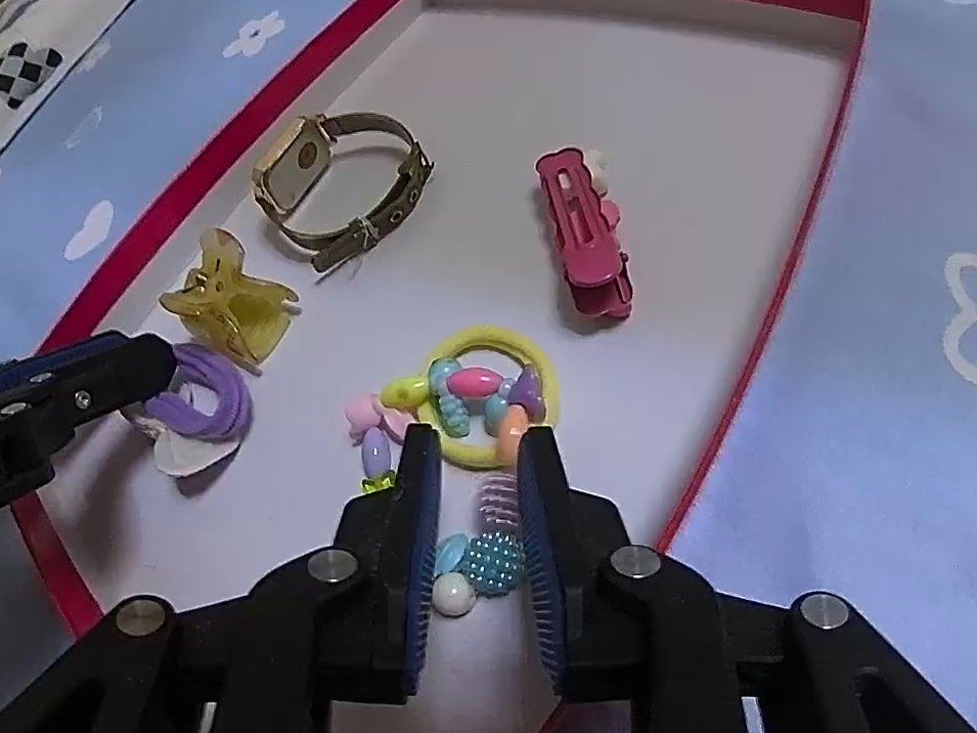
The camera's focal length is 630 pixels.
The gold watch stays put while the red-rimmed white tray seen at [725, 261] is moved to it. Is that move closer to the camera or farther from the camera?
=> Farther
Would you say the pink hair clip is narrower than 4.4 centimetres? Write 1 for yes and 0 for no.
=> 1
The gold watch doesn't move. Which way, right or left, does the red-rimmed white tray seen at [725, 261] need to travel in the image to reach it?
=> Left
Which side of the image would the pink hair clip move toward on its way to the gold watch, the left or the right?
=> Left
